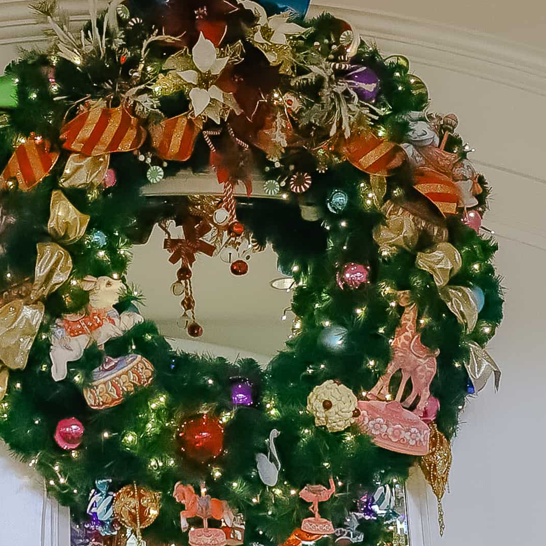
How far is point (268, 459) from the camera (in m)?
1.631
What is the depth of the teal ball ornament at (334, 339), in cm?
169.2
